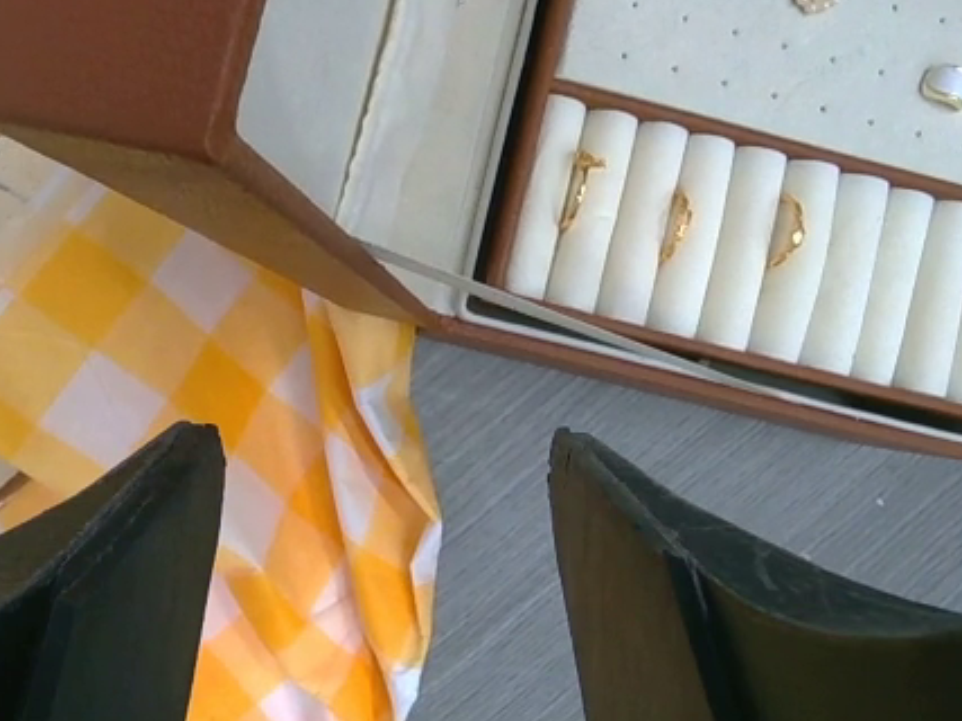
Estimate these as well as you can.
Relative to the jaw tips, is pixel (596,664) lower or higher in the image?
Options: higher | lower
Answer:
lower
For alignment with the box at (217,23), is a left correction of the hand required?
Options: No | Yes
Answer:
Yes
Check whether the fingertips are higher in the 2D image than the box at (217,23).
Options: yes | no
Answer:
no
